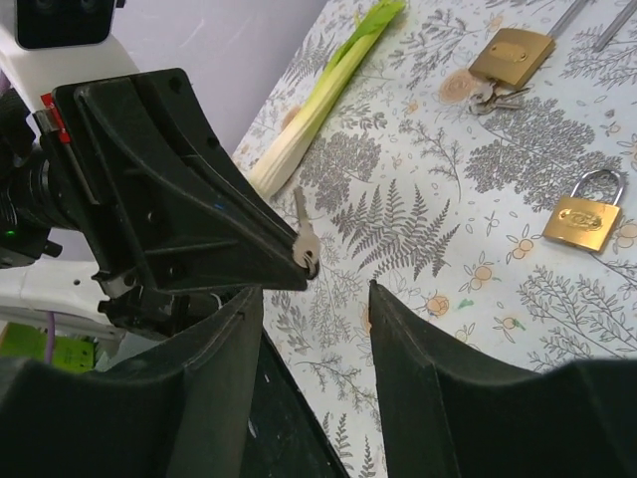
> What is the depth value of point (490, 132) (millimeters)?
About 339 millimeters from the camera.
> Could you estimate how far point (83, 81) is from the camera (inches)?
It's 6.7 inches away.
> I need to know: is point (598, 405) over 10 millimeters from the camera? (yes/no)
Yes.
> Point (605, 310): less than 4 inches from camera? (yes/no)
No.
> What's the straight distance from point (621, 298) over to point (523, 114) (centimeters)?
Roughly 16.7 centimeters.
